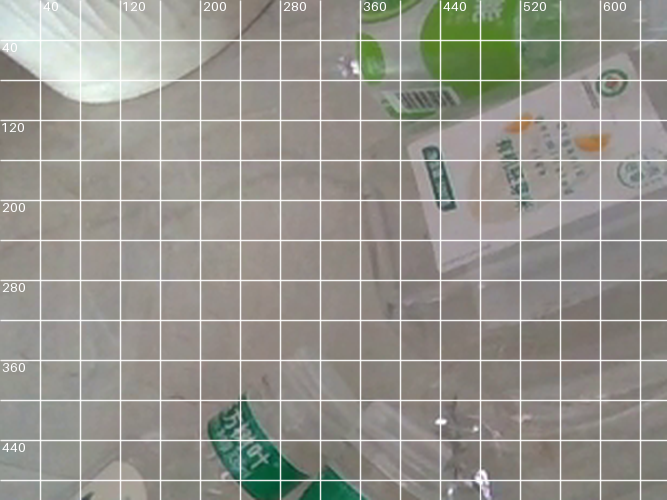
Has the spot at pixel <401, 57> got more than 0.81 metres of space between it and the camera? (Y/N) N
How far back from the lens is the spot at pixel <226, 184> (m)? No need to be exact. 0.44 metres
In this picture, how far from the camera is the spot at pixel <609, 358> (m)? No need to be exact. 0.30 metres
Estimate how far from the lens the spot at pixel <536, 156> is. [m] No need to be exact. 0.30 metres
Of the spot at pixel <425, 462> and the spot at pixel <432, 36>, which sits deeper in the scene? The spot at pixel <432, 36>
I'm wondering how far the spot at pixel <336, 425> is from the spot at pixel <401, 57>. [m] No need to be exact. 0.16 metres
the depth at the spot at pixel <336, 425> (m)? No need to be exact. 0.30 metres
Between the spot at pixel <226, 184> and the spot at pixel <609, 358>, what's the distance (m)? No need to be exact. 0.22 metres
